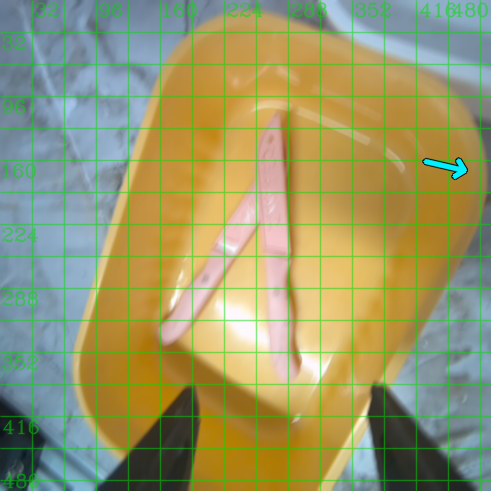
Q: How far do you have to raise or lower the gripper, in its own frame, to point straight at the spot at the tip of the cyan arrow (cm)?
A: up 6.2 cm
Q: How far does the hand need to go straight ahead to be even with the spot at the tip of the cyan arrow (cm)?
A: approximately 5.5 cm
